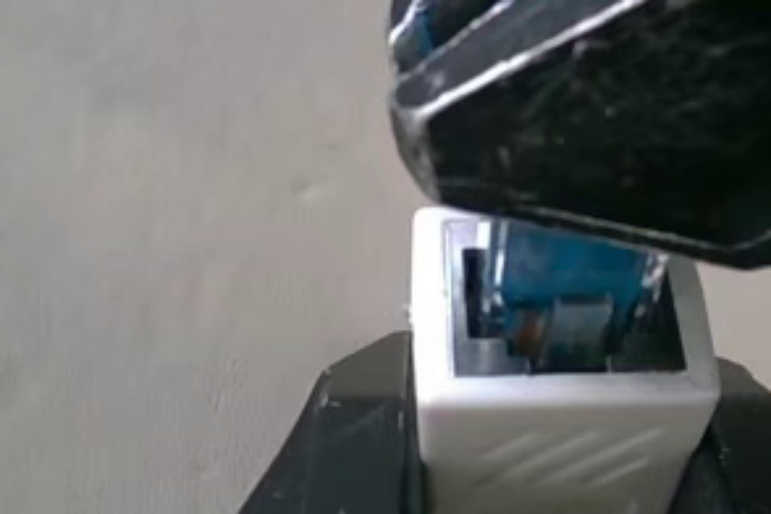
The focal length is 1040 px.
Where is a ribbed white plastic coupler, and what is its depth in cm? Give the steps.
Location: (554, 457)
Edge pixels: (418, 401), (717, 401)
Size in the image = 717 - 418 = 299 px
Physical size ≈ 2.1 cm
Depth = focal length * physical size / size in the image = 1040 * 2.1 / 299 = 7.3 cm
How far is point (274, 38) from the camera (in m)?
0.113
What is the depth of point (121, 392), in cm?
10.0
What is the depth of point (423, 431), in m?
0.073
